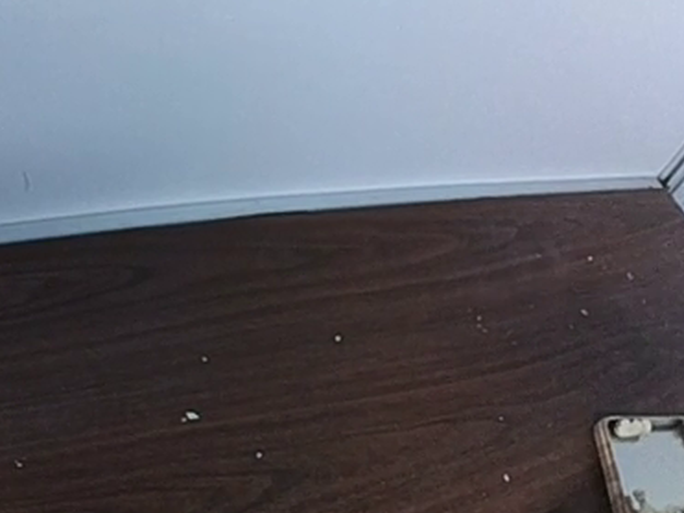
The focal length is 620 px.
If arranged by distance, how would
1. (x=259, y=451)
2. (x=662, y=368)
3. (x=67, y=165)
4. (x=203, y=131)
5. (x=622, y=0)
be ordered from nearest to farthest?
(x=259, y=451), (x=67, y=165), (x=203, y=131), (x=622, y=0), (x=662, y=368)

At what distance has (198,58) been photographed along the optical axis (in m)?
0.438

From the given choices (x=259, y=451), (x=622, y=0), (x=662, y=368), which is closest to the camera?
(x=259, y=451)

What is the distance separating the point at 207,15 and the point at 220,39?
0.024m

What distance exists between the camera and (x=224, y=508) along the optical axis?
0.387m

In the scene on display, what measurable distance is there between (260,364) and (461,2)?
33.8 cm

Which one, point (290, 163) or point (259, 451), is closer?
point (259, 451)

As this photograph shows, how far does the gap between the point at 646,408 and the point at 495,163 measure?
0.316 m

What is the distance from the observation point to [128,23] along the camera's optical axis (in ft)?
1.280

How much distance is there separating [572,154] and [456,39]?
0.295m

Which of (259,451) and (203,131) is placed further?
(203,131)

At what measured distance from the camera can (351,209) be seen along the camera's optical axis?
600mm

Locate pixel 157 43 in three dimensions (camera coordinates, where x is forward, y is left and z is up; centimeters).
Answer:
(41.4, 13.1, 15.3)

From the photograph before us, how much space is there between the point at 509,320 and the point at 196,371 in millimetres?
299

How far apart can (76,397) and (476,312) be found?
1.169ft

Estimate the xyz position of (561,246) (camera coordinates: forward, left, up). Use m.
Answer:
(0.671, -0.247, 0.012)

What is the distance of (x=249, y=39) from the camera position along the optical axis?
44.4cm

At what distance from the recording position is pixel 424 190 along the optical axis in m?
0.653

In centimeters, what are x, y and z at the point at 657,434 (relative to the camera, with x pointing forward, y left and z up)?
(53.9, -31.0, -17.1)

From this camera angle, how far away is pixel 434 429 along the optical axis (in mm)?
476

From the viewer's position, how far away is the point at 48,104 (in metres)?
0.414

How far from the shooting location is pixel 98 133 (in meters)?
0.454

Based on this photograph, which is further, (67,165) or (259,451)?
(67,165)
